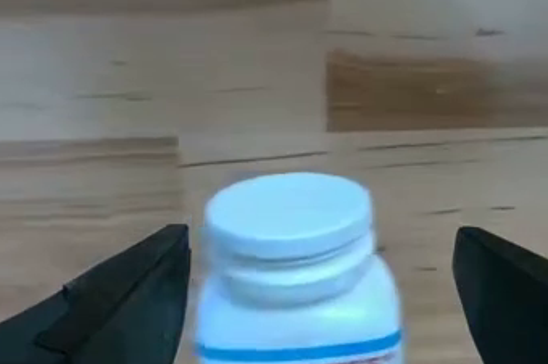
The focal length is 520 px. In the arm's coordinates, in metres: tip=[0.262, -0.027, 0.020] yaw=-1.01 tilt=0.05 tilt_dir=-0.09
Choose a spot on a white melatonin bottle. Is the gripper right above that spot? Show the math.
White melatonin bottle: at (295, 310)
Going straight down, the gripper lands at: (330, 237)
Error right in the picture: about -0.008 m
Error up in the picture: about -0.018 m
Picture right, in the arm's axes = (cos(yaw), sin(yaw)) = (cos(-1.01), sin(-1.01)) = (0.532, -0.847)
Picture up, in the arm's axes = (-sin(yaw), cos(yaw)) = (0.847, 0.532)
Move = error right * picture right + error up * picture up = -0.008 * (0.532, -0.847) + (-0.018) * (0.847, 0.532) = (-0.020, -0.003) m
Goal = tip + move = (0.262, -0.027) + (-0.020, -0.003) = (0.242, -0.030) m
Distance to move = sqrt((-0.020)^2 + (-0.003)^2) = 0.02022 m
Lined up (within 0.02 m)? 0.02022 >= 0.02, so no
